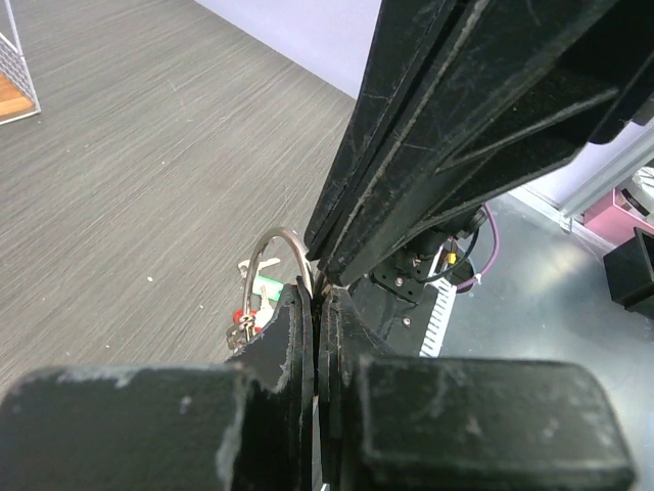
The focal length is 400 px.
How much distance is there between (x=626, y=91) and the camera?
0.281 feet

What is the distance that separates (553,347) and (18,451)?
64.2cm

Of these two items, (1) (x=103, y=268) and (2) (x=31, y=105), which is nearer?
(1) (x=103, y=268)

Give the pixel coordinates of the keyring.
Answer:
(271,244)

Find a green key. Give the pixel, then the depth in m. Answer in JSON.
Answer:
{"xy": [269, 282], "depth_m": 0.465}

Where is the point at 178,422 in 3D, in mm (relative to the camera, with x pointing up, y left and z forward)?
(-14, 12, 31)

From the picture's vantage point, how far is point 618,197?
0.72 meters

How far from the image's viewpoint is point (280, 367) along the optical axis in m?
0.07

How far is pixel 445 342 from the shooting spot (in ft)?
1.66

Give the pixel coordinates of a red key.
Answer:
(238, 315)

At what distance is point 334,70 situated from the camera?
0.76m

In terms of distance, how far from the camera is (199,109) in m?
0.59

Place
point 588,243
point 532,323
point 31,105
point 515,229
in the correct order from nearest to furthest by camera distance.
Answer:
point 31,105, point 532,323, point 515,229, point 588,243

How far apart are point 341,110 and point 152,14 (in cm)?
36.7

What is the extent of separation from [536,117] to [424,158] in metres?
0.03

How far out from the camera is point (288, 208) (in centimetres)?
54.5

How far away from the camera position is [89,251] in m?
0.42

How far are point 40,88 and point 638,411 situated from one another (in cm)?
91.1

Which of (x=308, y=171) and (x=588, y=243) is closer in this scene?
(x=308, y=171)

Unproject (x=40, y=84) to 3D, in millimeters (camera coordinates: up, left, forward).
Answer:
(215, 378, 522)
